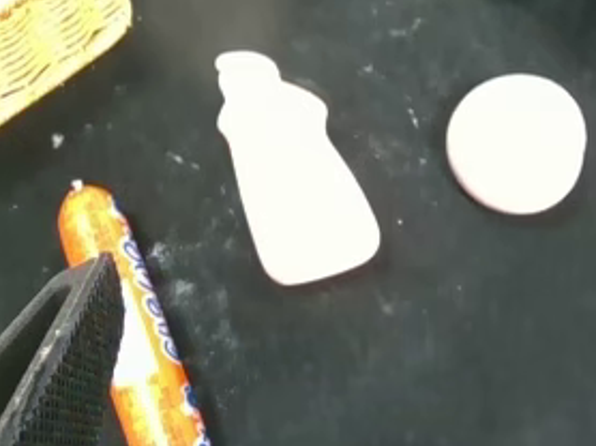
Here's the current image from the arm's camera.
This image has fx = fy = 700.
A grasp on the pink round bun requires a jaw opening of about 7 cm.
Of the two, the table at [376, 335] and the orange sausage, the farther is the table.
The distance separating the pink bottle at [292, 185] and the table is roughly 8 cm.
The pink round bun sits 33 cm from the camera.
